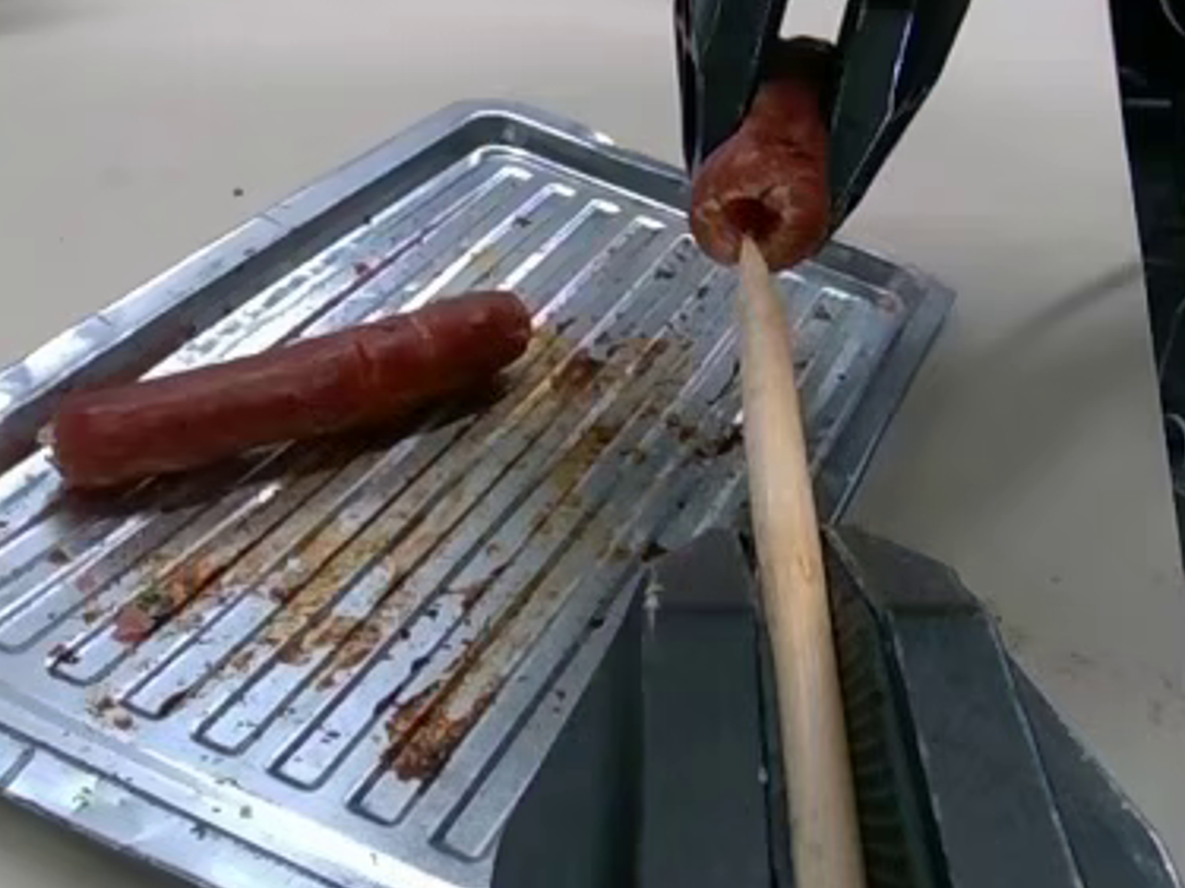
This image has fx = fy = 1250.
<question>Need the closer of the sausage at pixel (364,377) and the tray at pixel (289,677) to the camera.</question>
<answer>The tray</answer>
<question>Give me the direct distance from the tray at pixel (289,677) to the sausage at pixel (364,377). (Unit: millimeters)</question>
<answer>~61 millimeters</answer>
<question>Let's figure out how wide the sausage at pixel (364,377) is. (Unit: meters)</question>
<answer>~0.016 meters</answer>
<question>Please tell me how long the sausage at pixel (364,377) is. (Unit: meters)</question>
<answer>~0.086 meters</answer>
